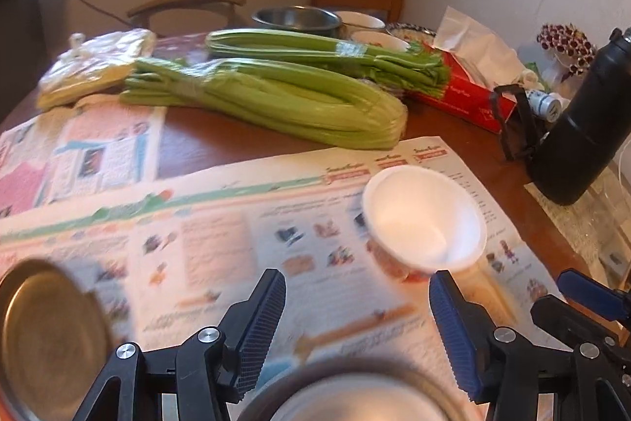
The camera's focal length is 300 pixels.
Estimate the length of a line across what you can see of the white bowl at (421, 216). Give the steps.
Physical size ≈ 10.8 cm
Edges: (372, 177), (476, 260)
Size in pixels = √((476 - 372)² + (260 - 177)²) = 133 px
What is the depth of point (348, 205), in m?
0.29
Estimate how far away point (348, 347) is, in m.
0.20
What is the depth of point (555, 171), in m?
0.36
